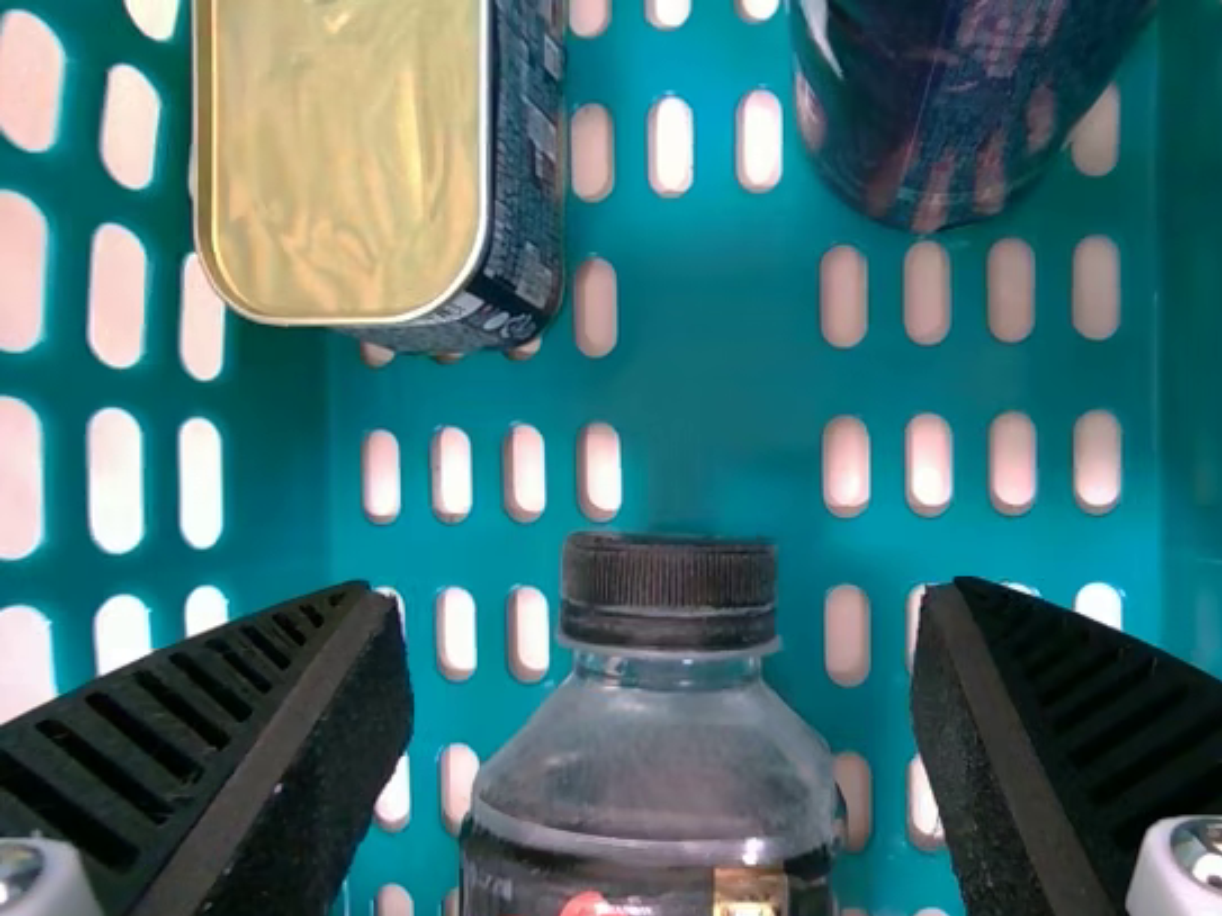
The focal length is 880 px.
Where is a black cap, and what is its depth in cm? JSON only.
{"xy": [638, 590], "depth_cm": 14.5}
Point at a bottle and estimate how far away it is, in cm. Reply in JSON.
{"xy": [647, 838], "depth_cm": 13.6}
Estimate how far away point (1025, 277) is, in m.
0.191
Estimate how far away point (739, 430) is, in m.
0.199
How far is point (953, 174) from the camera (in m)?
0.155
